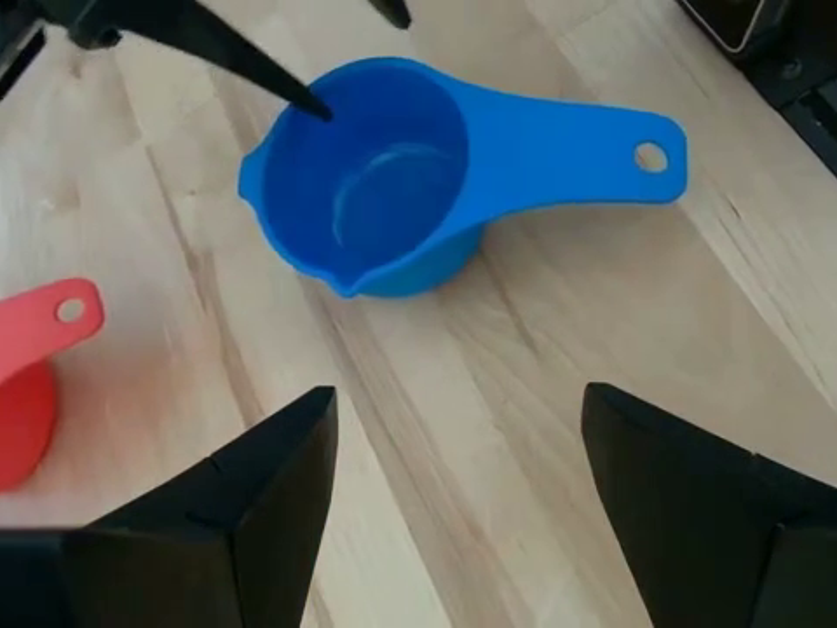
What distance along the pointing axis separates the jaws from the bright blue cup? Report lengths in cm. No need to be exact. Number only. -> 14
In the gripper's frame, what is the left/right and up/down move toward the bright blue cup? Report lengths in cm. No need to be exact. Number only. Positive means left and up. -> (2, 3)
